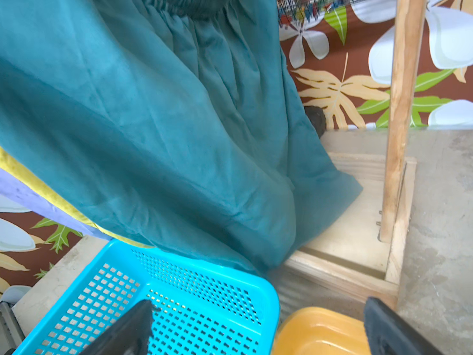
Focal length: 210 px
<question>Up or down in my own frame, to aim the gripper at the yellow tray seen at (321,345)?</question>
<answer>Down.</answer>
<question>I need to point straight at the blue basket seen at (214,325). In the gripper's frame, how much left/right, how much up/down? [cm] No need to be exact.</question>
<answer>Left: 7 centimetres / down: 24 centimetres.</answer>
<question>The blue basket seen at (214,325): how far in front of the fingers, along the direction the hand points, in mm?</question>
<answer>Approximately 151 millimetres.</answer>
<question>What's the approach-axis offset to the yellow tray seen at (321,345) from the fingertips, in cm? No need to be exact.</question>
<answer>Approximately 10 centimetres.</answer>
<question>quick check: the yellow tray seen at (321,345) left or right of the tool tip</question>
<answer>Right.</answer>
